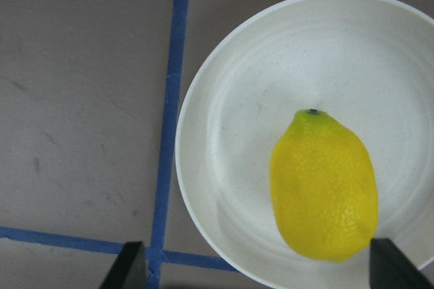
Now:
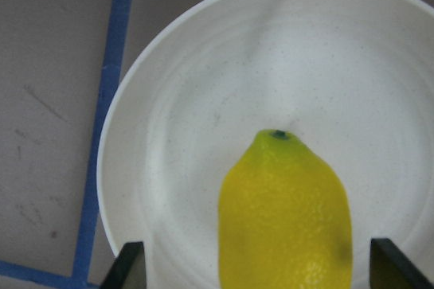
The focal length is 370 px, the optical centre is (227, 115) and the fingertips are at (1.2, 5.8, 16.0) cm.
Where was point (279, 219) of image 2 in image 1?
[322, 170]
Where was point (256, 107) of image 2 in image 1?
[289, 95]
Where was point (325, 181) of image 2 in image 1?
[351, 141]
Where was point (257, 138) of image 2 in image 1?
[296, 116]
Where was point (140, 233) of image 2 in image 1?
[207, 203]
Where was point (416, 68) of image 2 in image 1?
[409, 54]
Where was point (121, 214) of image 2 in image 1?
[193, 188]
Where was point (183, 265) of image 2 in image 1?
[241, 226]
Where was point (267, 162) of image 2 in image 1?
[307, 131]
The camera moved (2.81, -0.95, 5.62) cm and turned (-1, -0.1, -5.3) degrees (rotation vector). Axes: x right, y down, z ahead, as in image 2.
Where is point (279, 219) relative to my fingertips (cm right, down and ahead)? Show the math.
In image 1: (322, 170)
Lens distortion: small
Without the rotation = (322, 170) rotated by (1, 0.1, 5.3) degrees = (317, 172)
Disparity in y = 172 - 219 = -47 px
Pixels from centre = 172 - 115 = 57 px
Depth = (focal length * move down - pixels from centre * move ahead) / disparity = (370 * (-0.95) - 57 * 5.62) / (-47) = (-351.5 - 320.34) / (-47) = -671.84 / (-47) = 14.3 cm
Right of the camera = (x - centre x) * depth / focal length = (279 - 227) * 14.3 / 370 = 2.0 cm
Down from the camera = (y - centre y) * depth / focal length = (219 - 115) * 14.3 / 370 = 4.0 cm
Offset = (right, down, depth) - fingertips = (2.0, 4.0, 14.3) - (1.2, 5.8, 16.0) = (0.8, -1.8, -1.7) cm
Between the fingers? no
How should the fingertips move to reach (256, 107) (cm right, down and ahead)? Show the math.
In image 1: (289, 95)
Lens distortion: small
Without the rotation = (289, 95) rotated by (1, 0.1, 5.3) degrees = (292, 94)
Disparity in x = 292 - 256 = 36 px
Pixels from centre = 292 - 227 = 65 px
Depth = (focal length * move right - pixels from centre * move ahead) / disparity = (370 * 2.81 - 65 * 5.62) / 36 = (1039.7 - 365.3) / 36 = 674.4 / 36 = 18.7 cm
Right of the camera = (x - centre x) * depth / focal length = (256 - 227) * 18.7 / 370 = 1.5 cm
Down from the camera = (y - centre y) * depth / focal length = (107 - 115) * 18.7 / 370 = -0.4 cm
Offset = (right, down, depth) - fingertips = (1.5, -0.4, 18.7) - (1.2, 5.8, 16.0) = (0.3, -6.2, 2.7) cm
Between the fingers? no
